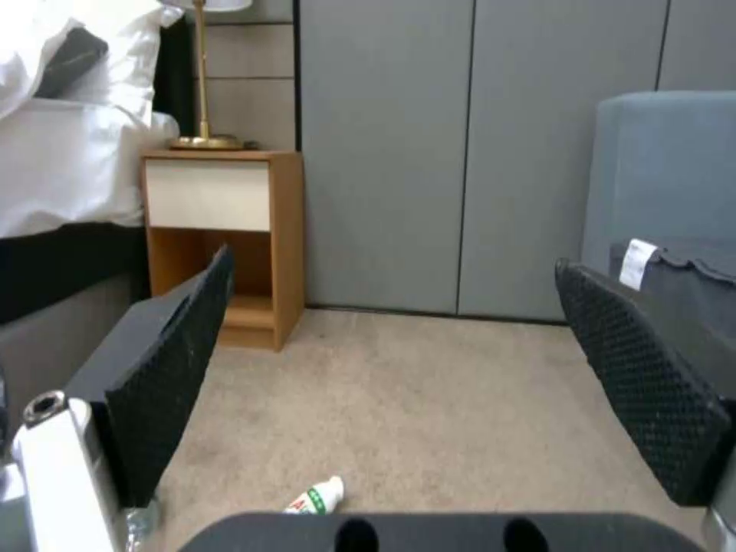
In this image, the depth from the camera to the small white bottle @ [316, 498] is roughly 56 cm.
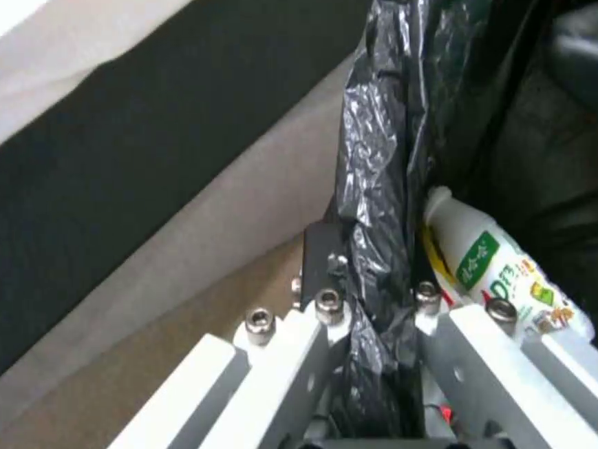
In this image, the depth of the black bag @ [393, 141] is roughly 11 cm.
